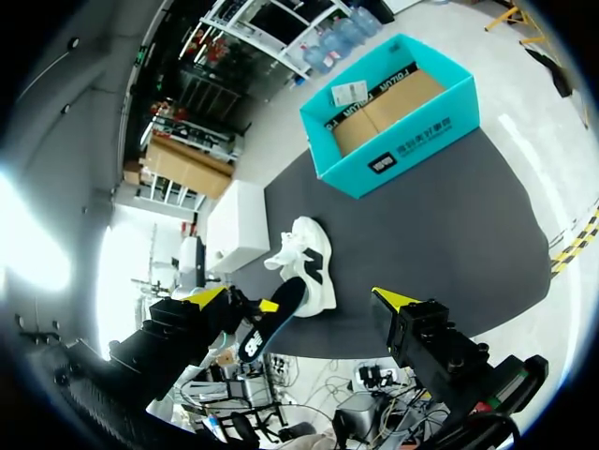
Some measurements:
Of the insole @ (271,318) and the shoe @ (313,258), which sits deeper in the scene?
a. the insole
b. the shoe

b.

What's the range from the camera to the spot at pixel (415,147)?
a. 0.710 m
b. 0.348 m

b.

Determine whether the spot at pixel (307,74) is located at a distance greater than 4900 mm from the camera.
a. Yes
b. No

b.

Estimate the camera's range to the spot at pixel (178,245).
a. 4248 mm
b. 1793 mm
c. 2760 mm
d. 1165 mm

a.

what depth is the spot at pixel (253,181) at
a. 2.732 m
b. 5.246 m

a.

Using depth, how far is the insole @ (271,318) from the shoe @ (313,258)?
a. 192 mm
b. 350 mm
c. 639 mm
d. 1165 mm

a.

